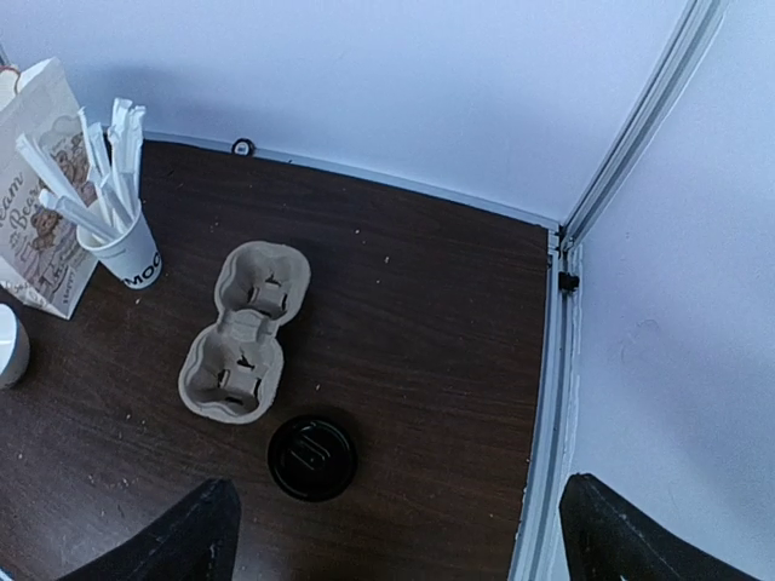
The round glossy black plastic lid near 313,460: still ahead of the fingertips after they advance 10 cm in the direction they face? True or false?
True

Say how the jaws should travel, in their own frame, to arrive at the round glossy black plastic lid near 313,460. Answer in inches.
left: 3.3, down: 9.0 and forward: 8.7

